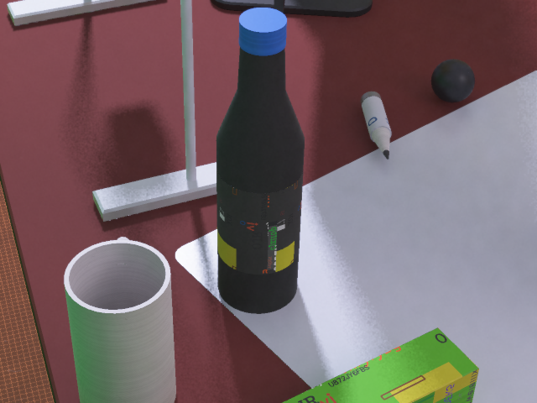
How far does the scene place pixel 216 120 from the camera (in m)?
1.015

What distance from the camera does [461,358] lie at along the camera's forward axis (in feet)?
2.450

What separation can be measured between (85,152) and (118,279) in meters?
0.258

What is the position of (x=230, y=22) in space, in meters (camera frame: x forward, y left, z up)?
(1.144, 0.039, 0.182)

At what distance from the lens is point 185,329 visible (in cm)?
81.7

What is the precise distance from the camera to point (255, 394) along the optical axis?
772 mm

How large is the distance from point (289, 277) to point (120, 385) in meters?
0.164

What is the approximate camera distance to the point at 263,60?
70.6 cm

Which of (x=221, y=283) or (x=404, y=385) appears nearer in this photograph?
(x=404, y=385)

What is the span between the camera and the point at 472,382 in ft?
2.454

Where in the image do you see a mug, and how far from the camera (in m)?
(122, 337), 0.688 m

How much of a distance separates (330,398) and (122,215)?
270 millimetres

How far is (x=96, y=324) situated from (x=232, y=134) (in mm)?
155

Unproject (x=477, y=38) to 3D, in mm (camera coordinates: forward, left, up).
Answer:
(1131, -209, 164)

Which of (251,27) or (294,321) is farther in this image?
(294,321)

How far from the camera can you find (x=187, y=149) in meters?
0.908

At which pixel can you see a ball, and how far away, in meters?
[452, 81], 1.015 meters

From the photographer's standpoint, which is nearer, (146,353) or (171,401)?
(146,353)

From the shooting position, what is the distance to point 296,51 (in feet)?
3.625
